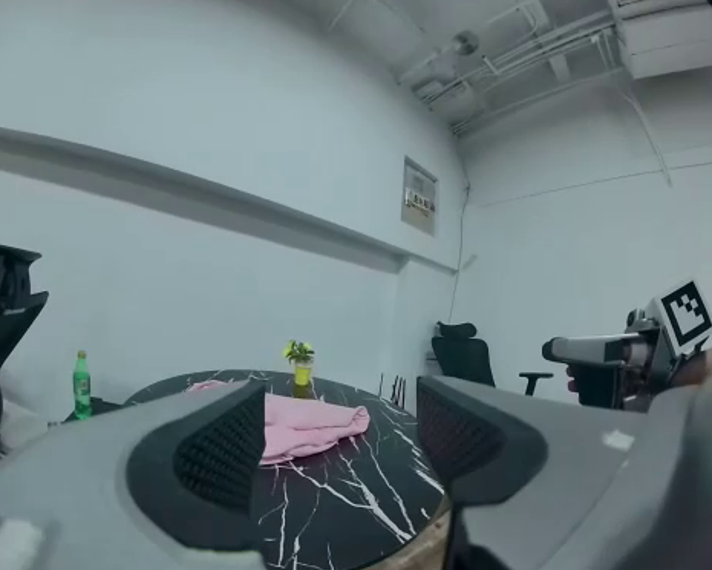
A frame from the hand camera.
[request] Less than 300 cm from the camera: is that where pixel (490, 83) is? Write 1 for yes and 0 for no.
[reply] 1
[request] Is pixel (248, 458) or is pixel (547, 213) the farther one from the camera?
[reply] pixel (547, 213)
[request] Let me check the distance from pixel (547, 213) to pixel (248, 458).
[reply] 230.6 cm
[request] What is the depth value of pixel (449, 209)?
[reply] 199.2 cm
